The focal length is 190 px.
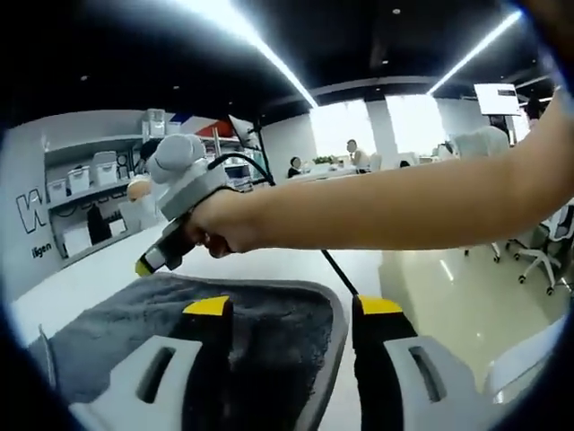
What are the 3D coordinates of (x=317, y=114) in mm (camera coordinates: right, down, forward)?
(787, -2907, 4911)

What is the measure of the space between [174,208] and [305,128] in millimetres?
5510

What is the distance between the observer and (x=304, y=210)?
12.9 centimetres

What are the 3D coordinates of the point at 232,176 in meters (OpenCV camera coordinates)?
(-1.261, -0.851, 3.968)

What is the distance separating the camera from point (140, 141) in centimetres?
189.4

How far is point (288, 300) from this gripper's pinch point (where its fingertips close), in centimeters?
2.7

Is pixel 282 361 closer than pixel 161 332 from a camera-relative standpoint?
Yes

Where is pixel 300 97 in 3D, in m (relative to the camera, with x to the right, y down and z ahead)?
(0.244, -3.060, 4.268)

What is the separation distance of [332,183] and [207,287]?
176 millimetres

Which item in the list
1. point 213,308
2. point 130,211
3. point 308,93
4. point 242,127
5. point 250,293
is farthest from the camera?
point 308,93

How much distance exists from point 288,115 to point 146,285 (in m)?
5.710

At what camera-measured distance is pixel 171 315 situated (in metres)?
0.147

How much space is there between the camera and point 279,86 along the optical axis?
351.3 cm

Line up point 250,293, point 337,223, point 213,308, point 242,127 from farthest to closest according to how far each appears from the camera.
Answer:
point 242,127 > point 250,293 > point 337,223 > point 213,308

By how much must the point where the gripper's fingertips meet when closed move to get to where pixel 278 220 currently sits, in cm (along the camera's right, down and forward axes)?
(-0.6, -4.7, 0.8)

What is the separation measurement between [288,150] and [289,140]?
29.8 cm

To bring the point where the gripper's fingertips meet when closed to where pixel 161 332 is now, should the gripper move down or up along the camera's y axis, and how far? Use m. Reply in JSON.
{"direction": "down", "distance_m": 0.062}

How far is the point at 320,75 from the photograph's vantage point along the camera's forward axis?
11.368 feet

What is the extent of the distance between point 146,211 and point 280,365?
4.325 ft

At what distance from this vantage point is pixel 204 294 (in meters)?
0.187

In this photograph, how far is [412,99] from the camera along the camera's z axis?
3.873 meters

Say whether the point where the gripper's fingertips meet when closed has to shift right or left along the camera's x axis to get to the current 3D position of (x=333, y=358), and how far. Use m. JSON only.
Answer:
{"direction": "right", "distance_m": 0.027}

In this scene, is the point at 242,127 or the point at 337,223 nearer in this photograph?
the point at 337,223

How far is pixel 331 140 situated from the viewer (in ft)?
16.314

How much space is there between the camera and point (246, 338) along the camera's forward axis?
0.117 meters

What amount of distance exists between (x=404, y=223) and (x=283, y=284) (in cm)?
10.9

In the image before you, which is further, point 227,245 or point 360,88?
point 360,88
